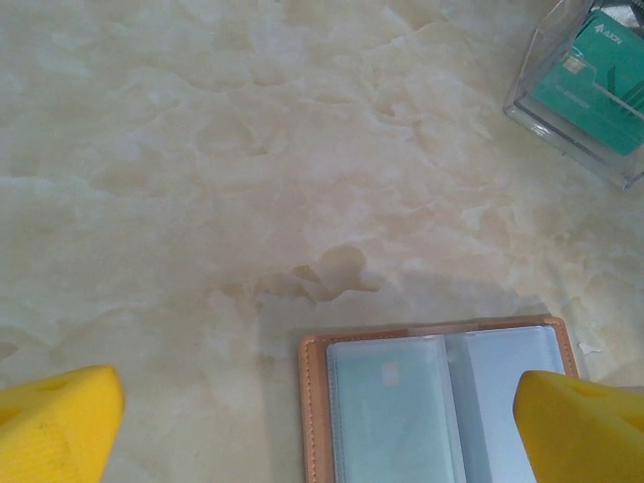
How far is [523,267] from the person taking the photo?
0.238 meters

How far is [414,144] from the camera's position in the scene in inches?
9.53

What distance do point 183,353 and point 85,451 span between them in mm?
97

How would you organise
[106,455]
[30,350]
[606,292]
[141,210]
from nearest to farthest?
1. [106,455]
2. [30,350]
3. [141,210]
4. [606,292]

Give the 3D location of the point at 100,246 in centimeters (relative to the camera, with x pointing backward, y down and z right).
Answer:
(-18.0, 0.1, -9.9)

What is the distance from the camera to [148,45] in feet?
0.704

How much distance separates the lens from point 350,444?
0.177 meters

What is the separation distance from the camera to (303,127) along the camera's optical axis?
0.225 meters

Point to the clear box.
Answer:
(584, 81)

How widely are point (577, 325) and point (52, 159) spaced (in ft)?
0.985

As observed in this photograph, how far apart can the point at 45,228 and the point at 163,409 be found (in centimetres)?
9.6

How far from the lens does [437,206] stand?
0.767 ft

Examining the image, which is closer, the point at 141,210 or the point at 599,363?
the point at 141,210

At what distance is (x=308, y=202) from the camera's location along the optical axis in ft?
0.700

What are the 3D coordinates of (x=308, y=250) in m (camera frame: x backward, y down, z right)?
(-0.206, 0.003, -0.004)

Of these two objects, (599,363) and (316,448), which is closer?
(316,448)

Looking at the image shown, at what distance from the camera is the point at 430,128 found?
0.249 m

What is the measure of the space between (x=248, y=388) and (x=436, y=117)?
0.196 meters
